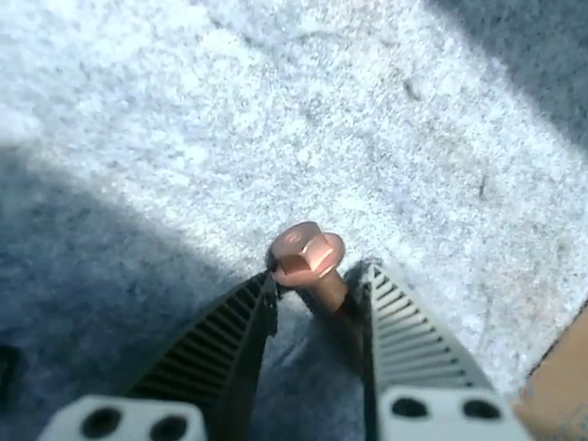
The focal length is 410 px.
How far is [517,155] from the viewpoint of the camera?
0.458ft

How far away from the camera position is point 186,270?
0.365 ft

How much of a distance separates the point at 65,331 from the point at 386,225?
9.3 centimetres

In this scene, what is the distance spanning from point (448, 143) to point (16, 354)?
13.2cm

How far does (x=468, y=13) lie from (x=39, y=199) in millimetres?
127

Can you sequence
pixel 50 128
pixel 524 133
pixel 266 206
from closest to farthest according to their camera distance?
1. pixel 50 128
2. pixel 266 206
3. pixel 524 133

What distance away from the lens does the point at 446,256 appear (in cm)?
13.8

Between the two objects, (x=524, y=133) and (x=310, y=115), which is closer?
(x=310, y=115)

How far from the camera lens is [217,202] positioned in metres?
0.110

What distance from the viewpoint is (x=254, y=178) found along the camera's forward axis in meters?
0.112

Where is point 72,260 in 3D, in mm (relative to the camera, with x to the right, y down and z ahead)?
(-54, 10, 102)

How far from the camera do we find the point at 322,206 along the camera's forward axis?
0.394 feet

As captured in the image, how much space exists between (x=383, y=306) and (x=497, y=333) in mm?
74

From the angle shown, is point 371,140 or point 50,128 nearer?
point 50,128

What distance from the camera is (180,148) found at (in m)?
0.105

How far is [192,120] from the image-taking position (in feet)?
0.342

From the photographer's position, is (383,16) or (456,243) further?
(456,243)

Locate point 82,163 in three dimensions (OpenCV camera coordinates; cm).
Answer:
(-5.0, -1.3, 9.8)

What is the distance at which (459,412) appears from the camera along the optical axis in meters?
0.070

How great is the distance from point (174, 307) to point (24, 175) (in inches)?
1.88

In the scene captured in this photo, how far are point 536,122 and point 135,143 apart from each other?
4.97 inches

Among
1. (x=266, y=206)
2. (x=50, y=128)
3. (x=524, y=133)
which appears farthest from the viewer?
(x=524, y=133)

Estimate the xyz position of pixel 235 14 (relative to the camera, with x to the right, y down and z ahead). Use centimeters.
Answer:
(-1.4, -5.1, 10.3)
